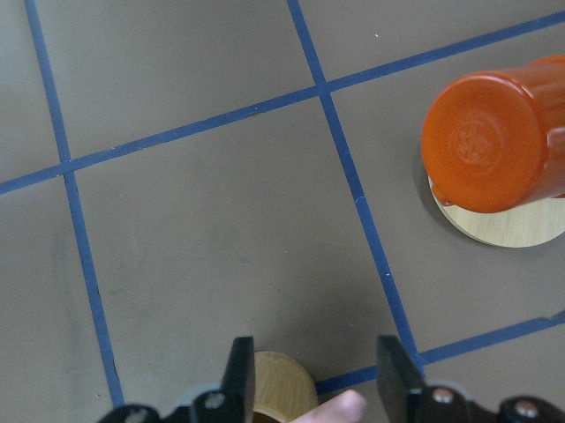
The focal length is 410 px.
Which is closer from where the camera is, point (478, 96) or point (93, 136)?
point (478, 96)

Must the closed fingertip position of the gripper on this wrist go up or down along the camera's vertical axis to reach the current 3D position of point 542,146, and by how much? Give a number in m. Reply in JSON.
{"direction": "up", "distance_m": 0.084}

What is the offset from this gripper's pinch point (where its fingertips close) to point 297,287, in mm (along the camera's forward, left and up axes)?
(177, 1, -5)

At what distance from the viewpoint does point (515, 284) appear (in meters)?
0.328

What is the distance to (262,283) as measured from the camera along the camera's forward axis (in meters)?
0.340

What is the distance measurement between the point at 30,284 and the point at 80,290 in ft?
0.150

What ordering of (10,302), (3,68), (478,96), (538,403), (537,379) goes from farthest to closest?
(3,68), (10,302), (537,379), (478,96), (538,403)

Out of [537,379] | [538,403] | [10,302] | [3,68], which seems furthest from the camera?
[3,68]

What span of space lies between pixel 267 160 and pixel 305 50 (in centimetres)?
10.5

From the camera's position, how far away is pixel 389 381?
0.450ft

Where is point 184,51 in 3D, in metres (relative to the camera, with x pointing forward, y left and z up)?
(0.372, 0.090, 0.145)

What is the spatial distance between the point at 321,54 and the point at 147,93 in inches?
6.27

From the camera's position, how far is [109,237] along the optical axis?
0.353 m

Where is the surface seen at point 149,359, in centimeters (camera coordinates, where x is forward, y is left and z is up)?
(33.7, 11.1, -12.2)

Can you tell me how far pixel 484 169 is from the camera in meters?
0.190

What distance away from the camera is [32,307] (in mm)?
349

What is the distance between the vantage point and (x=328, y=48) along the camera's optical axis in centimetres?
36.4

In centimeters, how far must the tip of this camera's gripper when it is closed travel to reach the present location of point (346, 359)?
18.2

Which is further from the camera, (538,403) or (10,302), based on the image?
(10,302)

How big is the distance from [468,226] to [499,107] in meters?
0.166

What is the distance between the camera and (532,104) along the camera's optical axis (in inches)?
6.64

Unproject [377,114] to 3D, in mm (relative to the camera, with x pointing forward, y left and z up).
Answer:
(353, -80, 84)

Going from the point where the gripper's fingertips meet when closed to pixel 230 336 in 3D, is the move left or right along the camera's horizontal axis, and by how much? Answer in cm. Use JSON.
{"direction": "left", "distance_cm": 5.5}

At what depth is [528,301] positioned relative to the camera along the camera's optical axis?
32.5 cm

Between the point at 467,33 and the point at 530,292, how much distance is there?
225 mm

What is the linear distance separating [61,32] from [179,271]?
253 mm

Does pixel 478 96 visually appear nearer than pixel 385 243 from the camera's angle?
Yes
